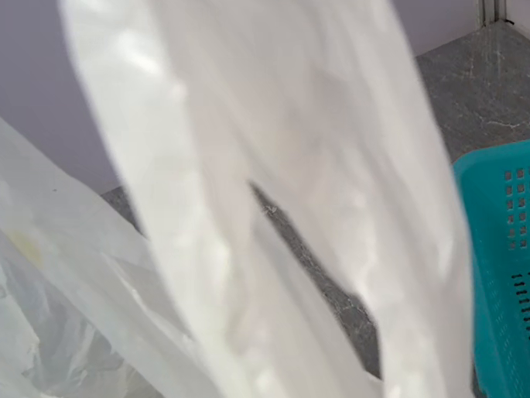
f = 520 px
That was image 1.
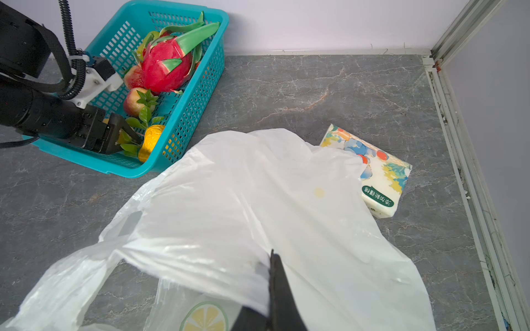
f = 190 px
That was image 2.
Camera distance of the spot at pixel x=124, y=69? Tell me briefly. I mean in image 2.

42.8 centimetres.

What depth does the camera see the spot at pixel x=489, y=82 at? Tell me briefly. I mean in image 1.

Looks like 64.3 centimetres.

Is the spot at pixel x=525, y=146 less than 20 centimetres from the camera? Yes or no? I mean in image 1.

No.

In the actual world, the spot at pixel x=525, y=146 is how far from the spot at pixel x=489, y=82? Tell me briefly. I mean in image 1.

About 28.2 centimetres.

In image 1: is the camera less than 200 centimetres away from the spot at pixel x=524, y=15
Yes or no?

Yes.

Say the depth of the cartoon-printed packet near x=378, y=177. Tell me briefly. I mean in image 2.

Maybe 28.0 centimetres.

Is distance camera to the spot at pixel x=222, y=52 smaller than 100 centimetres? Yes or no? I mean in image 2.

Yes.

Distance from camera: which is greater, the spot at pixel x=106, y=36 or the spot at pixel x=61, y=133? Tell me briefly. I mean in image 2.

My answer is the spot at pixel x=106, y=36.

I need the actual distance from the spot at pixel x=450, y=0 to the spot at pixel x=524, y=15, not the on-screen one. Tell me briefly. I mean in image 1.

About 10.9 centimetres, straight-line.

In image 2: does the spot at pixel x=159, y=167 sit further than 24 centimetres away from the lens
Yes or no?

Yes.

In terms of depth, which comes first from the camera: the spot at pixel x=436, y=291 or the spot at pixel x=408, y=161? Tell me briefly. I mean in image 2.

It's the spot at pixel x=436, y=291.

